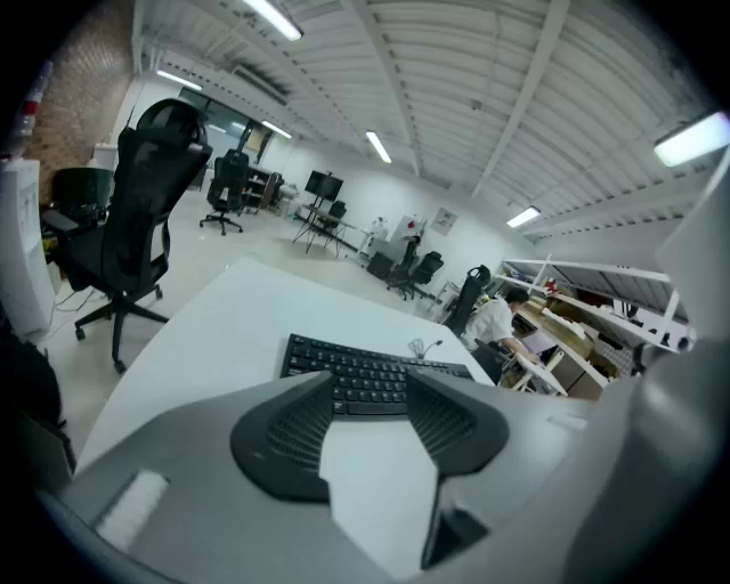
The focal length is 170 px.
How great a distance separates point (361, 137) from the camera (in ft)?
11.676

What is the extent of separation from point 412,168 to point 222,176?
4203mm

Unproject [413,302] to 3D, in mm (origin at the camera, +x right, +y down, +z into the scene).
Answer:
(968, 237, 3621)

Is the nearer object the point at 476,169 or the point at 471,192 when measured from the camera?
the point at 476,169

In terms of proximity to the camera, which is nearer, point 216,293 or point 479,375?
point 216,293

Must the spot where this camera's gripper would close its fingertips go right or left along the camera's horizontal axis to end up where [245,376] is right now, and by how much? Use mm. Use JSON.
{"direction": "left", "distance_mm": 181}

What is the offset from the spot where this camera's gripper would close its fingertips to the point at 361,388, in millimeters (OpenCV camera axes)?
(-20, 102, 147)

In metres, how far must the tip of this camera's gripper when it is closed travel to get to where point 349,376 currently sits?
0.185

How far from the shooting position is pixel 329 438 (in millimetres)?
181

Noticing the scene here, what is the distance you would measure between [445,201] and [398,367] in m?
4.782

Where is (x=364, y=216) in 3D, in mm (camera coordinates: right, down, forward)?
(-107, -2137, 4631)

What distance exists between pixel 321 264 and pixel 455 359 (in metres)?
2.829

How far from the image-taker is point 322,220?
15.107 feet

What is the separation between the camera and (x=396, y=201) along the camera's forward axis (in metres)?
4.311

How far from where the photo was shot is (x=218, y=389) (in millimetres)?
164

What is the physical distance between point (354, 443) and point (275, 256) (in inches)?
106.36

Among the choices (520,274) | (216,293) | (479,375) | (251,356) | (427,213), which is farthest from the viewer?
(427,213)

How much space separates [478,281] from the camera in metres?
1.422

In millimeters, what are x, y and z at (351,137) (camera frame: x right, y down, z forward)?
(-429, -4059, 3631)

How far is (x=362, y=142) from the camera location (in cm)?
374.3

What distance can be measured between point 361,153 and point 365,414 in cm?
597.0

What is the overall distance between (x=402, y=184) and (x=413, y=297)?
307.3 centimetres

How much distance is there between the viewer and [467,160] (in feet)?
8.513

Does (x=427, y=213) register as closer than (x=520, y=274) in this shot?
No

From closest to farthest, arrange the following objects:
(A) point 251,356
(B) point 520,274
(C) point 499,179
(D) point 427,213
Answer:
1. (A) point 251,356
2. (C) point 499,179
3. (B) point 520,274
4. (D) point 427,213

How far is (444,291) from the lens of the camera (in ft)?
12.538

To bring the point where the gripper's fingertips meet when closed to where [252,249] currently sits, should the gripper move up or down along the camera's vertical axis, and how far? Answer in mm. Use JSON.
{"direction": "up", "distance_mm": 676}
